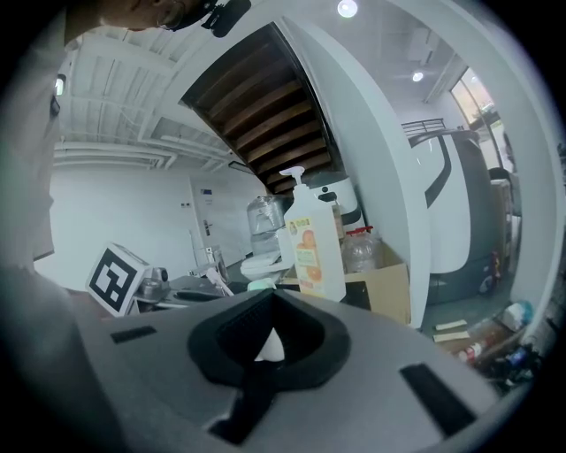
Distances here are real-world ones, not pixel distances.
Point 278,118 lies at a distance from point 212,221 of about 2.19 meters.
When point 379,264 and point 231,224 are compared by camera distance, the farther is point 231,224.
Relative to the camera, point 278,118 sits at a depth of 1.35 meters.
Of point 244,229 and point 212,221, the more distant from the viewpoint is point 244,229.
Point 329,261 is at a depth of 0.24 meters.
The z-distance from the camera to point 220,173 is 2.95 meters.
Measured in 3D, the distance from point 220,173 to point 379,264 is 3.38 meters.
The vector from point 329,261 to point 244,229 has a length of 3.22 meters.
